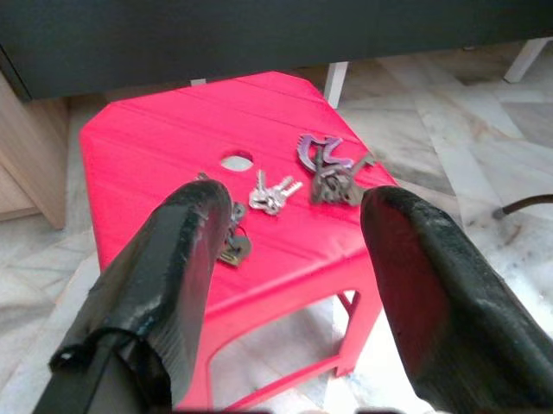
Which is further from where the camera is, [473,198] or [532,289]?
[473,198]

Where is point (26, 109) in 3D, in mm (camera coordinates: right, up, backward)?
(-510, 195, -706)

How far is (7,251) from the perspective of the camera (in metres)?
0.74

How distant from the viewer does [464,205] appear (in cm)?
88.8

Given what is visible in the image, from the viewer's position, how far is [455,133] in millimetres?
1065

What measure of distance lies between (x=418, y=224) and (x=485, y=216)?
37.27 inches

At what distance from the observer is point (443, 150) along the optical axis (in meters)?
1.01

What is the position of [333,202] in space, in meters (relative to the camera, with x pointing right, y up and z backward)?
(0.051, 0.002, -0.300)

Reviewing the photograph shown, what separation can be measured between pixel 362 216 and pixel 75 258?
0.79 m

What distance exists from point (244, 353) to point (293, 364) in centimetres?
9.2

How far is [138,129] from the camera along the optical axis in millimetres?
352

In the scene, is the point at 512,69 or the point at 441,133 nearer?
the point at 441,133

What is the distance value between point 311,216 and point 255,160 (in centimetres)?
8.2

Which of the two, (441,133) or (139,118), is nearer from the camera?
(139,118)

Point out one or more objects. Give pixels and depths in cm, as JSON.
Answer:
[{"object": "red stool", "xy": [156, 147], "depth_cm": 33.8}, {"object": "keys", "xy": [275, 194], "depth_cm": 29.9}]

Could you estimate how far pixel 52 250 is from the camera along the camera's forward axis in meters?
0.75

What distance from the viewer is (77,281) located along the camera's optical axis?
0.71 meters

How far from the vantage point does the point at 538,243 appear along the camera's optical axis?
83.5cm
